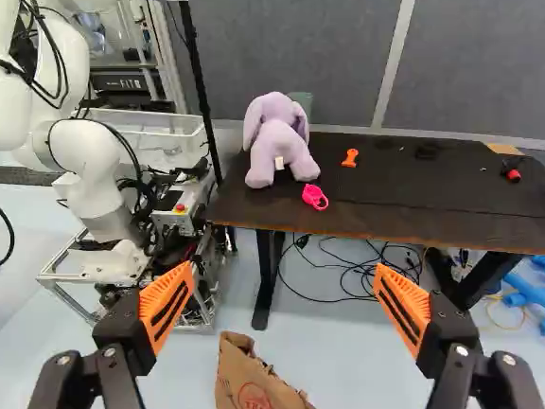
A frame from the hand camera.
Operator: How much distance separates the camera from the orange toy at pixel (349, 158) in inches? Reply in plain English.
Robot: The orange toy at pixel (349, 158) sits about 30.1 in away.
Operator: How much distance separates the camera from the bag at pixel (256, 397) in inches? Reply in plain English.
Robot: The bag at pixel (256, 397) sits about 23.3 in away.
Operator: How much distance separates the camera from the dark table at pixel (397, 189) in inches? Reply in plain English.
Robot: The dark table at pixel (397, 189) sits about 24.9 in away.
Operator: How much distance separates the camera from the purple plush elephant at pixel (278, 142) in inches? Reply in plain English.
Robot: The purple plush elephant at pixel (278, 142) sits about 24.0 in away.
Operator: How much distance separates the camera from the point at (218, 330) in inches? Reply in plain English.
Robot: The point at (218, 330) sits about 37.3 in away.
